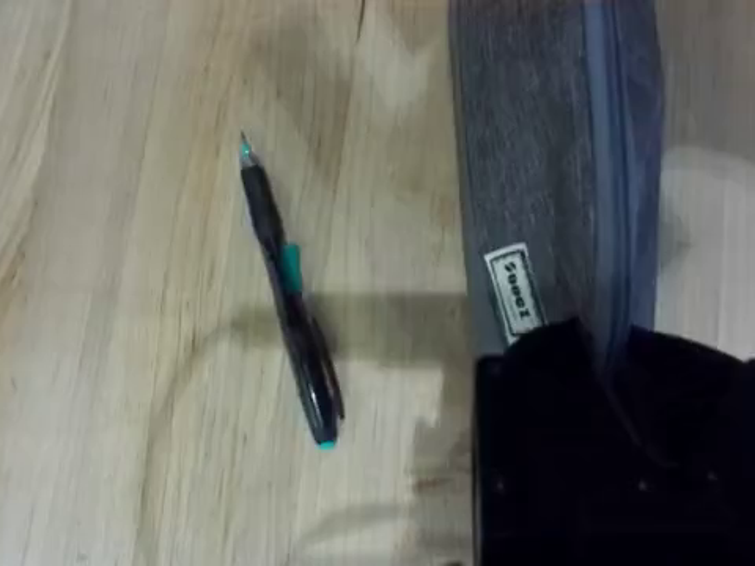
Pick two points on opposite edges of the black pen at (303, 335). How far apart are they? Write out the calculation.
Actual size: about 14.1 cm
Edge pixels: (251, 146), (333, 443)
Size in the image = sqrt((333 - 251)^2 + (443 - 146)^2) = 308 px
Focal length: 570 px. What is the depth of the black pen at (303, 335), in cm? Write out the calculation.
Distance = focal length * actual size / size in the image = 570 * 14.1 / 308 = 26.1 cm
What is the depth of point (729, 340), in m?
0.265
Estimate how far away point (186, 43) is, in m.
0.274
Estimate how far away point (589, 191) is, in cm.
17.5
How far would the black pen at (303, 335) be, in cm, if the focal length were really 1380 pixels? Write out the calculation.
Distance = focal length * actual size / size in the image = 1380 * 14.1 / 308 = 63.2 cm
